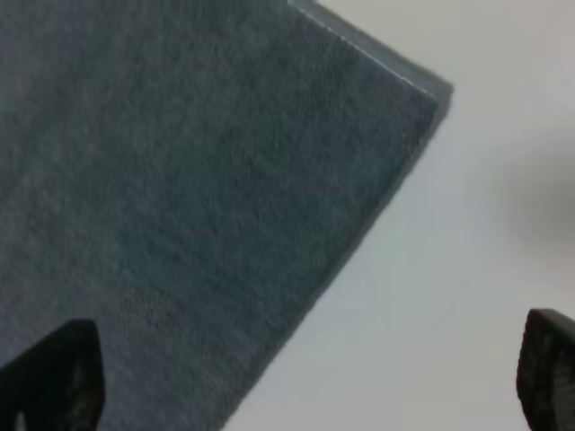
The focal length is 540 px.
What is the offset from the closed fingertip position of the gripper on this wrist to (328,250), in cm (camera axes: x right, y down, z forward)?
(1.8, -1.4, 17.1)

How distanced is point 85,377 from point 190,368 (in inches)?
8.47

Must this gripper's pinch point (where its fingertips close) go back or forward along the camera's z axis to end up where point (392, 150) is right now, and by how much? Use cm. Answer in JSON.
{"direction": "forward", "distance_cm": 15.5}

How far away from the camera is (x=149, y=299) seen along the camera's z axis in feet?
1.031

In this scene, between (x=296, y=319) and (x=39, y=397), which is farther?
(x=296, y=319)

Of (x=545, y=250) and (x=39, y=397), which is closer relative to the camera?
(x=39, y=397)

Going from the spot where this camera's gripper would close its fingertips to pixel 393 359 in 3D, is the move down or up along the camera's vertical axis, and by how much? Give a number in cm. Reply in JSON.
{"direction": "down", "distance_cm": 4.7}

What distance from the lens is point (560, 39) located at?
259 mm

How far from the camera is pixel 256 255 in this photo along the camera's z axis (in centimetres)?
29.8

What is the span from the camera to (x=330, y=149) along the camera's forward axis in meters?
0.282

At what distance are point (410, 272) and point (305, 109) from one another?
10.3 cm

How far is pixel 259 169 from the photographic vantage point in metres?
0.289

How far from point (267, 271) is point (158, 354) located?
8.5cm

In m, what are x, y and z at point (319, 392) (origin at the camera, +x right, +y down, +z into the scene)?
(0.019, 0.100, 0.314)

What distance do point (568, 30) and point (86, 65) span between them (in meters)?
0.246

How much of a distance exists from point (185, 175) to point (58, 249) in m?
0.089

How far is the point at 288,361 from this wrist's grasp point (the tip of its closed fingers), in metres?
0.201

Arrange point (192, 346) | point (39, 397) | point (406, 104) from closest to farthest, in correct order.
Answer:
point (39, 397) < point (406, 104) < point (192, 346)

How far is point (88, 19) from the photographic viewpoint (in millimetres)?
290

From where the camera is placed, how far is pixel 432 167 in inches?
11.02

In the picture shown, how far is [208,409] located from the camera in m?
0.322

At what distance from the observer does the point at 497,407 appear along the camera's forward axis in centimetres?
29.6

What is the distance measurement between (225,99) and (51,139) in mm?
105

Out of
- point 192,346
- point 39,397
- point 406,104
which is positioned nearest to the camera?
point 39,397

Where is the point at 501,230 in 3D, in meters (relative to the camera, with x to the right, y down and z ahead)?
(0.110, 0.006, 0.279)

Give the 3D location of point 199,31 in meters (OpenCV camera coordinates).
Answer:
(-0.046, -0.099, 0.287)
